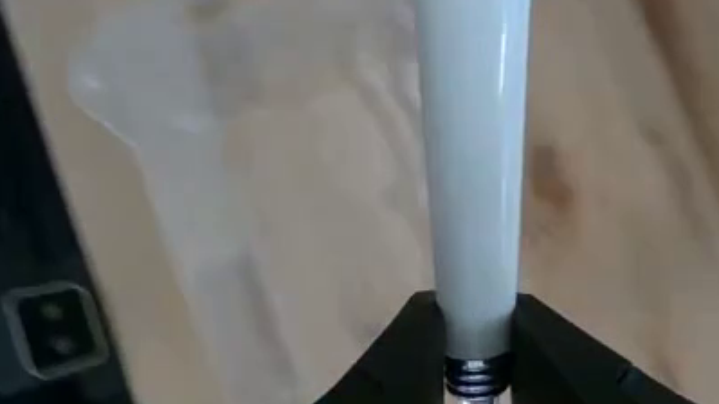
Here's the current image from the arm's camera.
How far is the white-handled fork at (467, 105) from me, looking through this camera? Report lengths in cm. About 7.6 centimeters
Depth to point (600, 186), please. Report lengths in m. About 0.257 meters
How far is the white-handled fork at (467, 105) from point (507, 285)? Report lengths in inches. About 1.2 inches
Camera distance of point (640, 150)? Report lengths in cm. About 25.2 centimeters
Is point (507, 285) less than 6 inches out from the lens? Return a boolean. True
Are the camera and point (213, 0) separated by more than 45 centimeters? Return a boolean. False
